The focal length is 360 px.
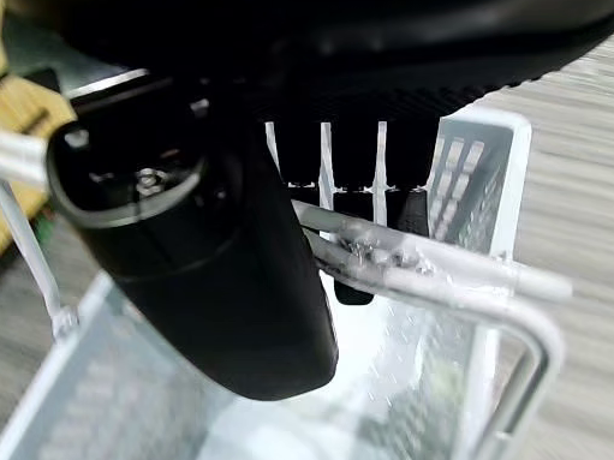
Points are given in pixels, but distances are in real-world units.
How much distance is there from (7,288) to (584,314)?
1054 millimetres

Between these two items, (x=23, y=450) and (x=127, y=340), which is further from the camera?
(x=127, y=340)

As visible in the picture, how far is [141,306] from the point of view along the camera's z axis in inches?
2.46

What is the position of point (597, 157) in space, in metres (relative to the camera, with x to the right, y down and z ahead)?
(0.705, -0.175, 0.844)

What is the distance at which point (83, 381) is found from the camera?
25.0 centimetres

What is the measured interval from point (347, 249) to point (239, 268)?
4.6 cm

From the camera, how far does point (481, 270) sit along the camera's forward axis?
0.320 feet

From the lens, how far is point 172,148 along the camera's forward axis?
2.17 inches

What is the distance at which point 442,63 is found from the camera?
0.05 meters

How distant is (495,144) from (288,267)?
0.884ft

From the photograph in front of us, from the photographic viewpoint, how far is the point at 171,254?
5.5cm

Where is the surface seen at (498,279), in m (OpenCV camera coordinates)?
(0.053, 0.014, 0.098)

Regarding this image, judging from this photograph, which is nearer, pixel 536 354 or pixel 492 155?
pixel 536 354

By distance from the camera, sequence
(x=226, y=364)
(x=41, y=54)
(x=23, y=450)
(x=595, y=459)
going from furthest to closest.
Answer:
(x=595, y=459)
(x=23, y=450)
(x=226, y=364)
(x=41, y=54)

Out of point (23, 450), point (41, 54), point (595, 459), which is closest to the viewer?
point (41, 54)

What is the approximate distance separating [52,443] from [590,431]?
0.66 metres

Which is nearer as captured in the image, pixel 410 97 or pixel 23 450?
pixel 410 97

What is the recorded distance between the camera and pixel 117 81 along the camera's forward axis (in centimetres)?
5.5

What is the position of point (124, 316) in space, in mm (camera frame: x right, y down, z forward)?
(-133, 63, 275)

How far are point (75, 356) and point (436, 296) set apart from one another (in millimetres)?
242

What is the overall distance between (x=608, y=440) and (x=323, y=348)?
67.0cm

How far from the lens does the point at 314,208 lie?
0.10 m

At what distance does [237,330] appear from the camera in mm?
67
